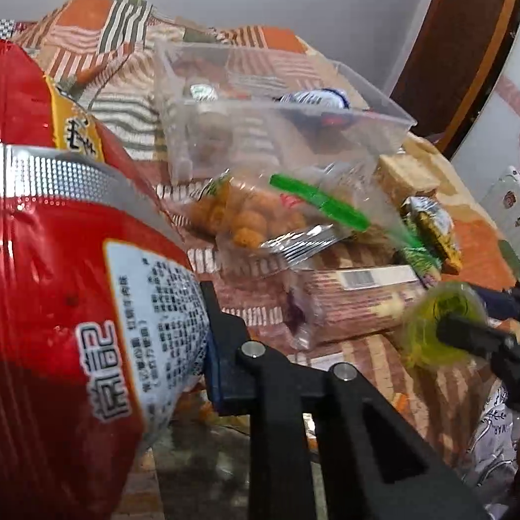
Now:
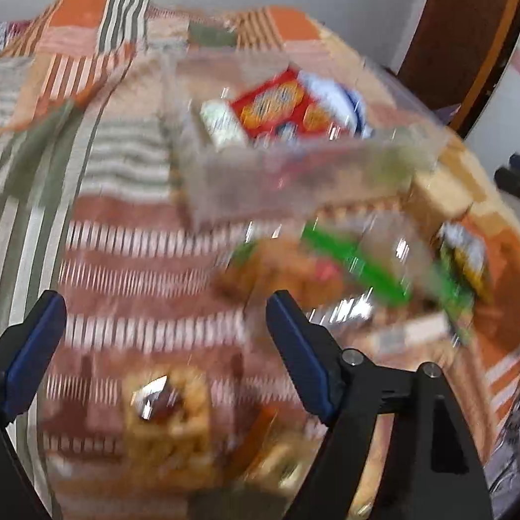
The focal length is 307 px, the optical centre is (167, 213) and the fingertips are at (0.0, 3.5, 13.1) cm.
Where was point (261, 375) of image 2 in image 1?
[230, 305]
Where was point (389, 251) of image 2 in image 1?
[350, 193]
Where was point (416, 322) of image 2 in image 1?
[383, 268]
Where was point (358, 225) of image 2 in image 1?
[321, 170]
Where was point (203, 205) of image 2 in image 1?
[183, 157]
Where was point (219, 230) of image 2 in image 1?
[195, 183]
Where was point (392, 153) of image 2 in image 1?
[356, 123]
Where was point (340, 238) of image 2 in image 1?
[304, 178]
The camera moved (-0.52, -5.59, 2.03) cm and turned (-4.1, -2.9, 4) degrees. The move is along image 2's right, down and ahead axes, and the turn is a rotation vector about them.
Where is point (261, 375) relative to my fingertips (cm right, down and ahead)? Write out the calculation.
In image 1: (230, 305)
Lens distortion: too large to triangulate
Estimated depth ≈ 15.6 cm
Right of the camera ≈ 5.5 cm
Down from the camera ≈ 9.6 cm
From the fingertips = (right, down, depth) - fingertips = (5.5, 9.6, 15.6) - (0.0, 3.5, 13.1) = (5.5, 6.1, 2.5) cm
Between the fingers? no
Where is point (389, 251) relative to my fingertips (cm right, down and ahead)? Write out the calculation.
In image 1: (350, 193)
Lens distortion: too large to triangulate
Estimated depth ≈ 13.7 cm
Right of the camera ≈ 12.4 cm
Down from the camera ≈ 2.1 cm
From the fingertips = (right, down, depth) - fingertips = (12.4, 2.1, 13.7) - (0.0, 3.5, 13.1) = (12.4, -1.4, 0.6) cm
Between the fingers? no
